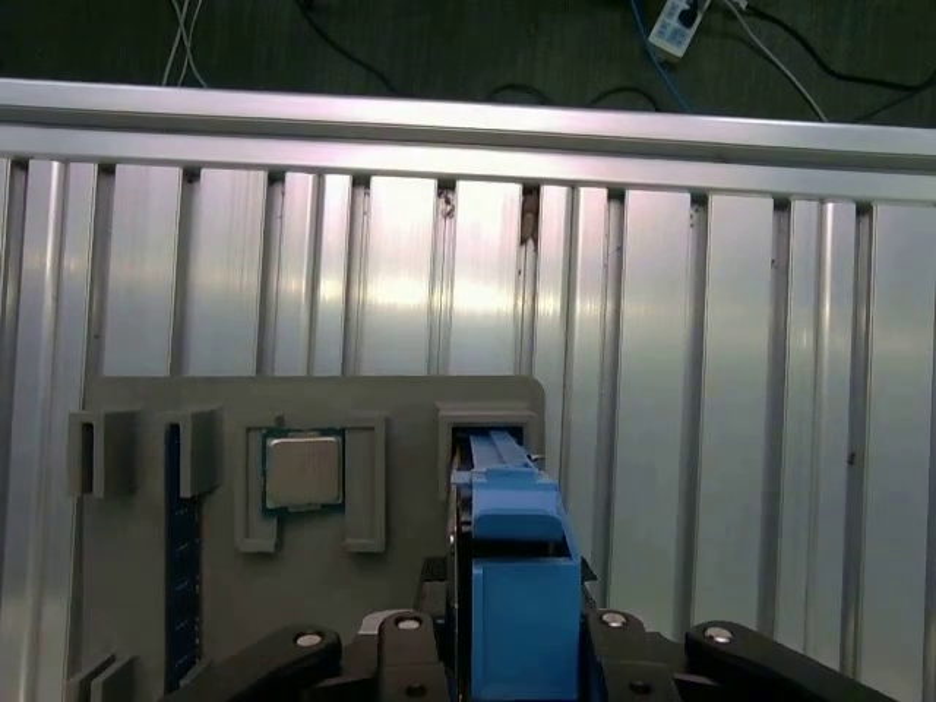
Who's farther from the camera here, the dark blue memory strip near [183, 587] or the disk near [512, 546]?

the dark blue memory strip

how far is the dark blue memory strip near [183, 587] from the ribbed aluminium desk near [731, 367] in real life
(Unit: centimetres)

26.6 cm

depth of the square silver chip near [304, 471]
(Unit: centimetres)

25.1 cm

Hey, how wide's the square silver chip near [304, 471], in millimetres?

32 mm

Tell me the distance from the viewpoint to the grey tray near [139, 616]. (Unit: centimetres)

25.6 cm

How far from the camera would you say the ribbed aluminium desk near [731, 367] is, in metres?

0.274 m

